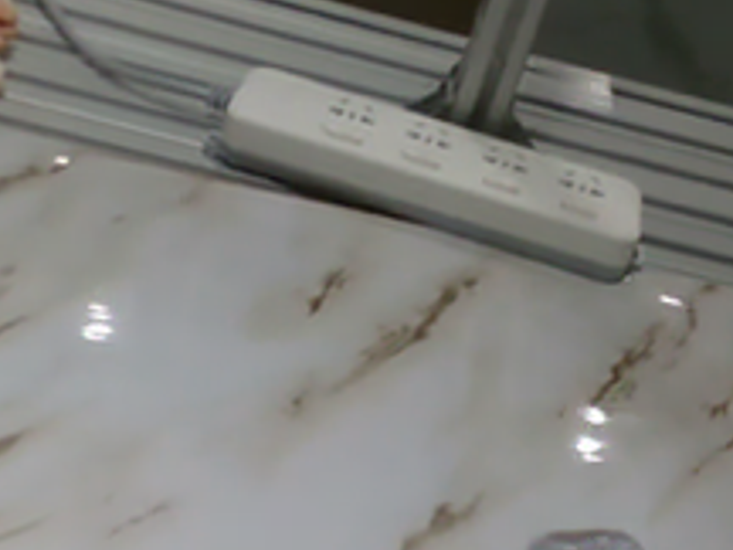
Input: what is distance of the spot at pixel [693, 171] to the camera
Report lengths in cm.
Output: 92.3 centimetres
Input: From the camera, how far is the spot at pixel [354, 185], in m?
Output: 0.779 metres
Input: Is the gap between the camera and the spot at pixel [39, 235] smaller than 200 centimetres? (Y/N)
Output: Y
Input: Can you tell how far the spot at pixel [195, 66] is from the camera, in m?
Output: 0.872 metres
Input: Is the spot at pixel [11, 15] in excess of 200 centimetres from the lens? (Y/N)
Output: N
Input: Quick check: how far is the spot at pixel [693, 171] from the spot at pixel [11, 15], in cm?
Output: 40.6 centimetres
